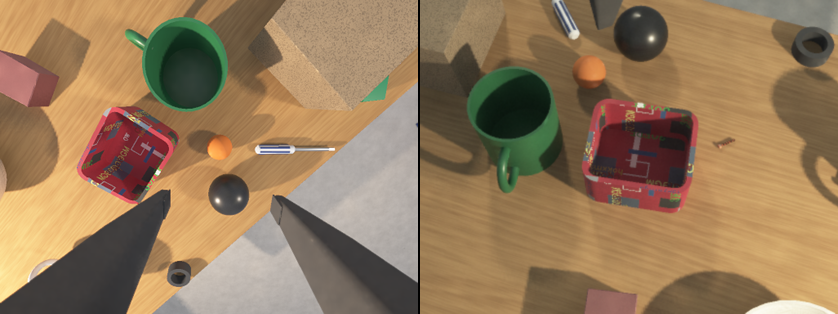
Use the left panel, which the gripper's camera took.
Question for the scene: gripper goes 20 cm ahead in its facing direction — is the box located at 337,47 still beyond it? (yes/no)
no
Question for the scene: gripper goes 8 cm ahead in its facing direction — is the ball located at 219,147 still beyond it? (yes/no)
yes
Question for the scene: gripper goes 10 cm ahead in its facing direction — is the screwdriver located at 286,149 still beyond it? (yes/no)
yes
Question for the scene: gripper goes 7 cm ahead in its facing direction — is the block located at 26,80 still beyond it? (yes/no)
yes
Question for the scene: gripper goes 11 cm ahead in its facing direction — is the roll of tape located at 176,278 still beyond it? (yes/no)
yes
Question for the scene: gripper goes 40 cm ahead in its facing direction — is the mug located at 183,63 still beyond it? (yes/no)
no
